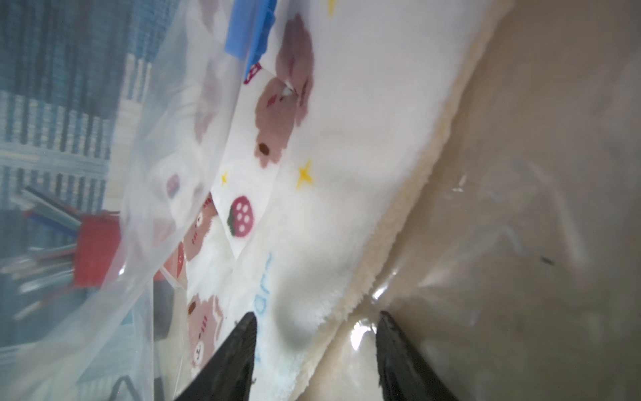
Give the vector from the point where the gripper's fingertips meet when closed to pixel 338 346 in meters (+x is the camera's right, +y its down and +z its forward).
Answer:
(0.009, 0.012, 0.008)

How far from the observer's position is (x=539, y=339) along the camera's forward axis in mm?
65

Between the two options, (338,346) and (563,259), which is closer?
(563,259)

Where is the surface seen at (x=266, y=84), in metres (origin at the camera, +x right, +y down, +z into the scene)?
(-0.032, -0.067, 0.141)

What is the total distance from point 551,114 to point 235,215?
0.16 meters

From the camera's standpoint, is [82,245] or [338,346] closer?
[338,346]

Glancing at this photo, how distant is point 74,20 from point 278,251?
49.5cm

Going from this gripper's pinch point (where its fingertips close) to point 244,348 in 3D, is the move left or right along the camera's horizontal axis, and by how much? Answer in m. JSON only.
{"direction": "left", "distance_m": 0.026}

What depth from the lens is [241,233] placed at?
15.0cm

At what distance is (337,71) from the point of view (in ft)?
0.32

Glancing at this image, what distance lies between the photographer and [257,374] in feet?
0.38

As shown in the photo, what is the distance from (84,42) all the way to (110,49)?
0.03m

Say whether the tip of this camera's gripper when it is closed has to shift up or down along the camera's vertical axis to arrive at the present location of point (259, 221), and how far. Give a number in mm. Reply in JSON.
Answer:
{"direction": "up", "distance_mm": 38}

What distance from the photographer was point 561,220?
64 millimetres

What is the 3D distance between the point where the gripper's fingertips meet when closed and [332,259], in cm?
2.7

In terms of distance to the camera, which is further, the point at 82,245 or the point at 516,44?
the point at 82,245

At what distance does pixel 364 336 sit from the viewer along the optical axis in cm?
9.5

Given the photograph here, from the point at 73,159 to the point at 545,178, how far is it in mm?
584

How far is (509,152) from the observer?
0.07 meters

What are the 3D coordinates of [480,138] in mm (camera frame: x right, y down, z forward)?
(56, -19, 77)

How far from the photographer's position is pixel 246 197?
148 millimetres

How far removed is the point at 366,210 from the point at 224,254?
119mm

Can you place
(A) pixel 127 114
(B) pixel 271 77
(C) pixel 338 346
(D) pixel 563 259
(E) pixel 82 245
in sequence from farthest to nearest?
(A) pixel 127 114 > (E) pixel 82 245 > (B) pixel 271 77 > (C) pixel 338 346 > (D) pixel 563 259

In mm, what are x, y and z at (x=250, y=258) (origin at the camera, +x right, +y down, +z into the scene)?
(-40, 34, 138)

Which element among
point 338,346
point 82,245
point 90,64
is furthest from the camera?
point 90,64

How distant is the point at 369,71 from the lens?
0.280 feet

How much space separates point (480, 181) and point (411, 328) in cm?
5.6
